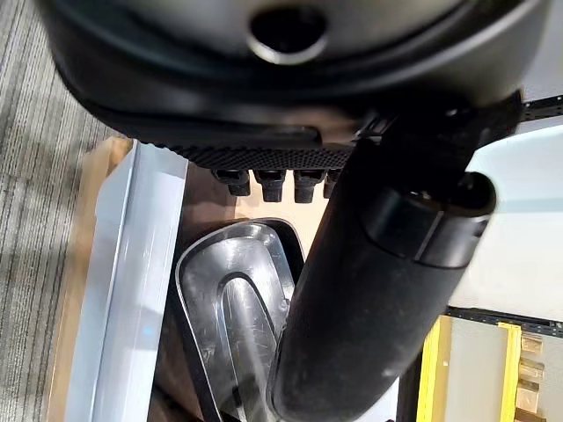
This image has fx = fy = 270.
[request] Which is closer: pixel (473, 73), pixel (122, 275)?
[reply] pixel (473, 73)
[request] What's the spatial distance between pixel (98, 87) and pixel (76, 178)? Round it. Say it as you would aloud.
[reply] twenty-five inches
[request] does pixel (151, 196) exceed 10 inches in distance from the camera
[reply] nope
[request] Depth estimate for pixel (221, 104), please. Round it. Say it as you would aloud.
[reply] two inches
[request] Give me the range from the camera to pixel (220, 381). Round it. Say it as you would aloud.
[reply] nine inches
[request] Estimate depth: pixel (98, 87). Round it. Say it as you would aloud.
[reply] two inches
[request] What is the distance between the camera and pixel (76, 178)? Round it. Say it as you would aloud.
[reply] twenty-two inches
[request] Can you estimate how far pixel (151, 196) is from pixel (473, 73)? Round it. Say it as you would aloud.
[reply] six inches
